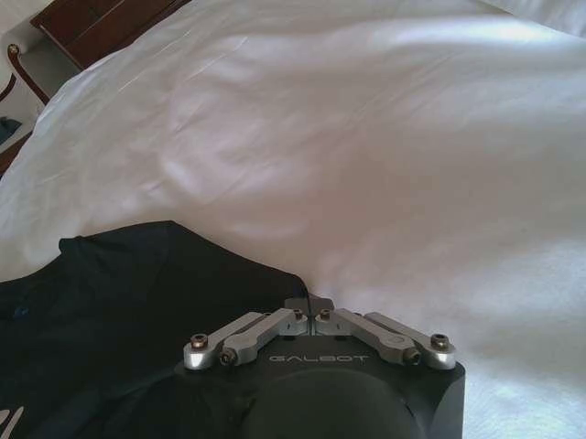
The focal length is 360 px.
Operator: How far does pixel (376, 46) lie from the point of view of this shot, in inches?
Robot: 15.0 inches
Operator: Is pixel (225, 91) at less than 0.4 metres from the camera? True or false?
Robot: false
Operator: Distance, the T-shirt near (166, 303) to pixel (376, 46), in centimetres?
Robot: 33.6 centimetres
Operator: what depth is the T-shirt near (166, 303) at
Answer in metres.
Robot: 0.316 metres
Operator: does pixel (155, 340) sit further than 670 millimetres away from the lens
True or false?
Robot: false
